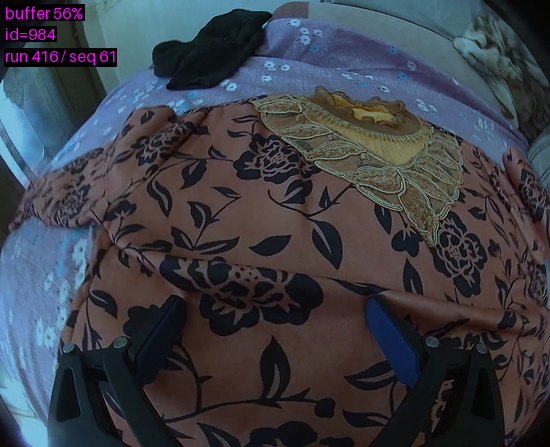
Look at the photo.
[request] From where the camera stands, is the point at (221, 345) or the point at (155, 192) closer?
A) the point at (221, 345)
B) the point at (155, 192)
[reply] A
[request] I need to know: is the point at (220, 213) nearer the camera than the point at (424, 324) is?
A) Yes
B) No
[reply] B
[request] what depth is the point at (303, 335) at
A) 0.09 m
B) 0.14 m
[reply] A
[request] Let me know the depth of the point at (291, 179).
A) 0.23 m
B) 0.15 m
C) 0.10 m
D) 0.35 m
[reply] B
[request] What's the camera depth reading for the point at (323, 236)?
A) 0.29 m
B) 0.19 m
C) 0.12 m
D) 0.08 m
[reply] C
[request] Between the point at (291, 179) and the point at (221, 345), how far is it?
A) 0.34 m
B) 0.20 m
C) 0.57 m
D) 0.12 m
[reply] D
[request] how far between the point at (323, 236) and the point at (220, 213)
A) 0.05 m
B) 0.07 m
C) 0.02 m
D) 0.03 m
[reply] B
